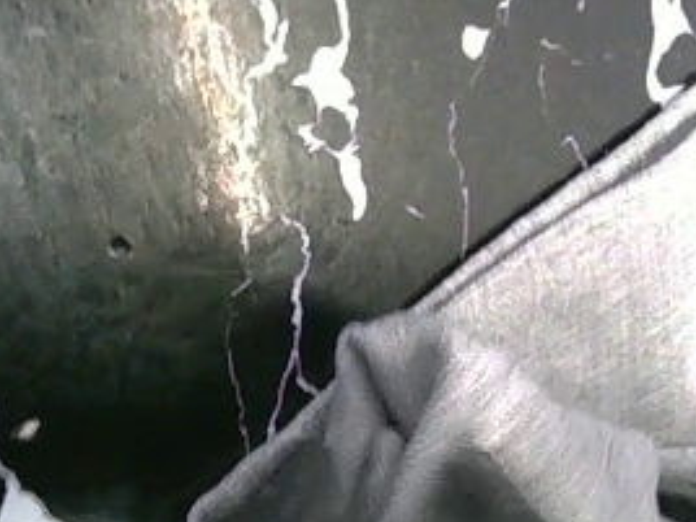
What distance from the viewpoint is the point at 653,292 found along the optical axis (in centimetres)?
21.3

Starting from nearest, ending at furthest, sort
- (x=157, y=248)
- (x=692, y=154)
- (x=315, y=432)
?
(x=157, y=248) → (x=315, y=432) → (x=692, y=154)

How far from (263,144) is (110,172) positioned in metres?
0.02

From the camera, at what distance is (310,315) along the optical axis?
0.16 meters

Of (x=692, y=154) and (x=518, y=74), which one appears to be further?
(x=692, y=154)

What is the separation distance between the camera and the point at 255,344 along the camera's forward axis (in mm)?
151

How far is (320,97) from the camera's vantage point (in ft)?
0.49

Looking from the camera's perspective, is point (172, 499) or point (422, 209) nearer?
point (172, 499)

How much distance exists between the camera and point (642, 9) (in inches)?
7.68

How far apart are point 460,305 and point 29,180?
80 millimetres

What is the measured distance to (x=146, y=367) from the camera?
0.14 m

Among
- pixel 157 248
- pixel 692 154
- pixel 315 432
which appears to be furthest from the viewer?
pixel 692 154

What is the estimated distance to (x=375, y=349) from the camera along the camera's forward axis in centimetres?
16.1

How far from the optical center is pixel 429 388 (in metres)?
0.16

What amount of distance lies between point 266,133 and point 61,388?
4.5 centimetres

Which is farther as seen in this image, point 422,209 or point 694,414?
point 694,414

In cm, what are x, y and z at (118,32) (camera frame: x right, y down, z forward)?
(-2.8, -2.8, 12.8)

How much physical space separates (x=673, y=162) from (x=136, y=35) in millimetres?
124

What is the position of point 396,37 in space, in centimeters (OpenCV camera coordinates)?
(0.7, -3.4, 15.7)

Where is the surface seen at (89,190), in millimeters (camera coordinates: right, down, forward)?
(-32, -9, 129)

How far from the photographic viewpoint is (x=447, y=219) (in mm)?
172

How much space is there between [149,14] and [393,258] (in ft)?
0.18

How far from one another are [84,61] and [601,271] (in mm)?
115
